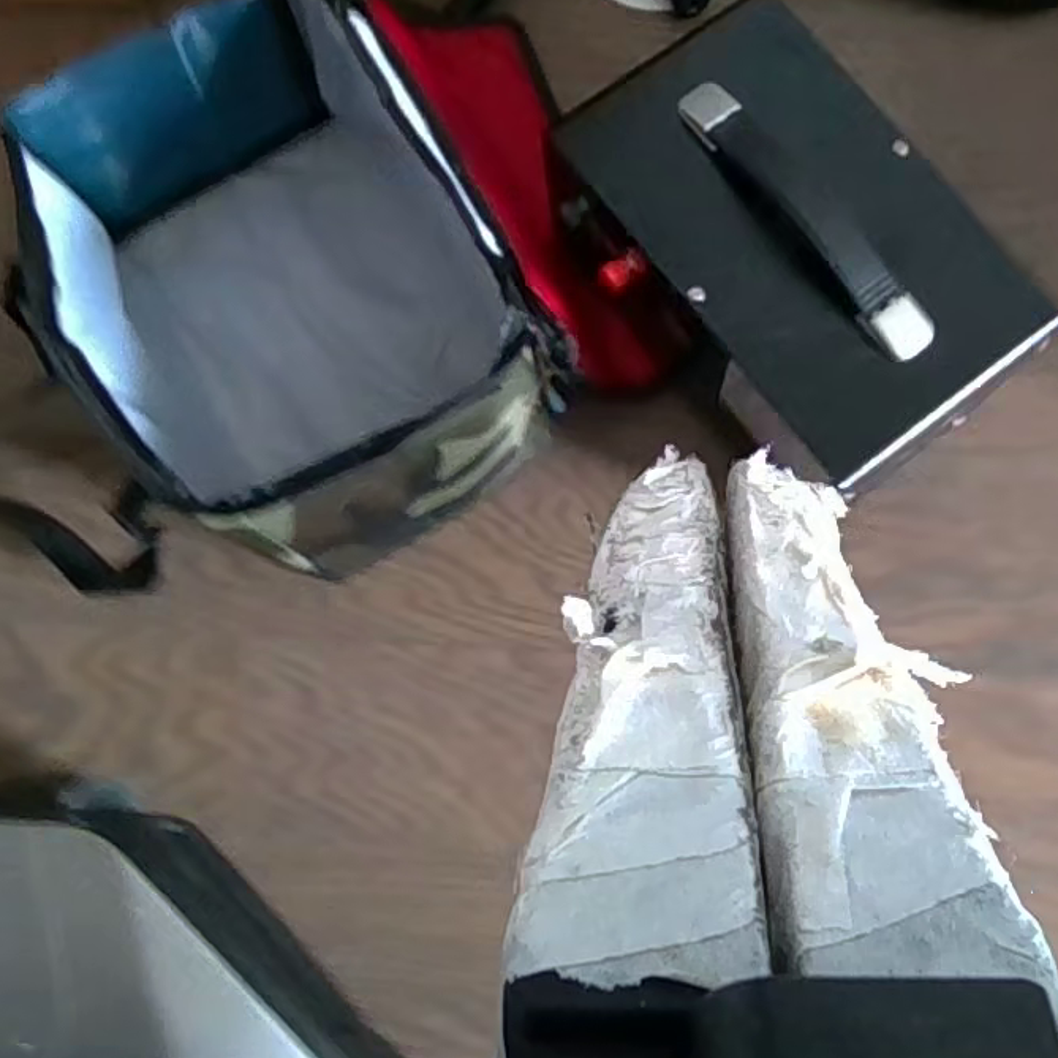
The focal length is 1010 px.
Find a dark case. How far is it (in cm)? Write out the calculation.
Location: (834, 272)
Endpoints: (634, 71), (953, 424)
Span in pixels = sqrt((953 - 634)^2 + (424 - 71)^2) = 476 px
True span ≈ 27.6 cm
Distance = focal length * true span / span in pixels = 1010 * 27.6 / 476 = 58.6 cm
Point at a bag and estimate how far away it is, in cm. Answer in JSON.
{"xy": [285, 320], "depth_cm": 70.9}
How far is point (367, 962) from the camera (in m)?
0.632
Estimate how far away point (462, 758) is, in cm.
65.4
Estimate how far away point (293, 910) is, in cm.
63.6
